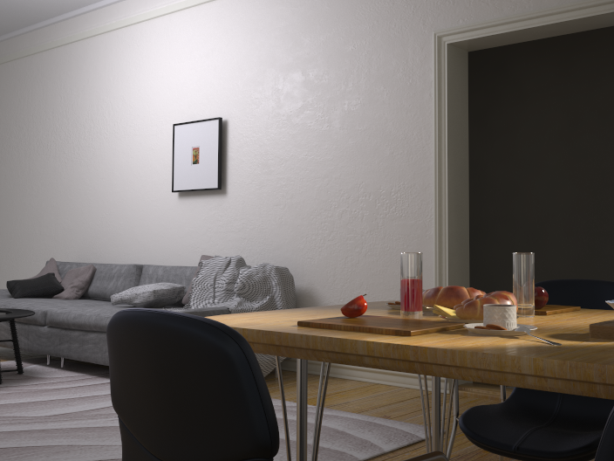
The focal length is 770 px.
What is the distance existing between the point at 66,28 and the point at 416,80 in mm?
4289

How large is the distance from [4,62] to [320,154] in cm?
472

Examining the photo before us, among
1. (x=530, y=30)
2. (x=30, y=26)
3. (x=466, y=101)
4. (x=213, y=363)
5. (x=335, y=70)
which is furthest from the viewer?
(x=30, y=26)

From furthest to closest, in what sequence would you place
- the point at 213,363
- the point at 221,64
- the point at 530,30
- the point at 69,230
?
1. the point at 69,230
2. the point at 221,64
3. the point at 530,30
4. the point at 213,363

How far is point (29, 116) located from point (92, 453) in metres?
5.63

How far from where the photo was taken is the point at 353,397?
4.65 meters

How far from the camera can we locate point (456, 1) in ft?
15.7

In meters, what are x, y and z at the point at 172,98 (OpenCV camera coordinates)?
(-1.16, -1.13, 6.60)

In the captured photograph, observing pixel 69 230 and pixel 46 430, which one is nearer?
pixel 46 430

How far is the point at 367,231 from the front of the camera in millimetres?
5214

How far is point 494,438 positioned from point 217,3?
503cm

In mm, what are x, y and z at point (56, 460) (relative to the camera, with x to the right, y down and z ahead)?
(-1034, 947, 3236)

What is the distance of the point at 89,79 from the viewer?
24.4ft

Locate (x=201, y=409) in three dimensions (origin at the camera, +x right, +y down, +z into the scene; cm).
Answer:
(-14, 24, 107)

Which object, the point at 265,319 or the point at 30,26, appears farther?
the point at 30,26

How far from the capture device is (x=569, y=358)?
1.07 meters

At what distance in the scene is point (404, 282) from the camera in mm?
1604

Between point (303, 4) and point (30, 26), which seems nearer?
point (303, 4)

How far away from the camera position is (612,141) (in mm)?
7469

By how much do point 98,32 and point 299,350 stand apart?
6.59 metres

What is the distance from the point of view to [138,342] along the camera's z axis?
1147mm

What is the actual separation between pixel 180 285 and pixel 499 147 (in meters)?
4.11

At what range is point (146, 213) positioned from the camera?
679 cm
